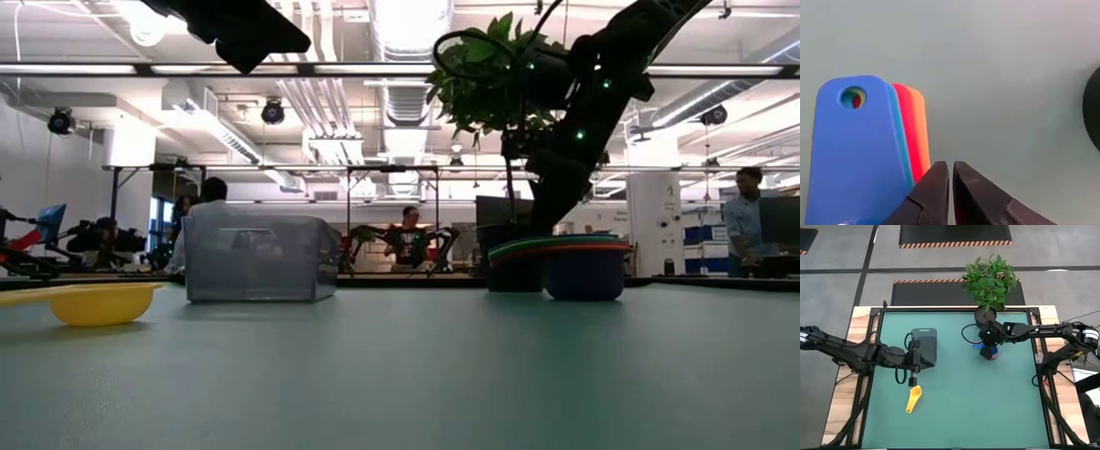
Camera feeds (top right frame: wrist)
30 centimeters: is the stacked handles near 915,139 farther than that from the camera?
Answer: No.
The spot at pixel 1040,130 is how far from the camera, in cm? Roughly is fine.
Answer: It's roughly 19 centimeters from the lens.
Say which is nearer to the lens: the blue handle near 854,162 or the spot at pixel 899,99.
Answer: The blue handle near 854,162, by the look of it.
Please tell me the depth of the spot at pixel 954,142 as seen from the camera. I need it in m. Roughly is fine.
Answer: The depth is 0.18 meters.
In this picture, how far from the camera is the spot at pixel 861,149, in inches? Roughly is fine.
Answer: Maybe 4 inches.
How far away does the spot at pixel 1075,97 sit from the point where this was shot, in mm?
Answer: Depth: 199 millimeters.
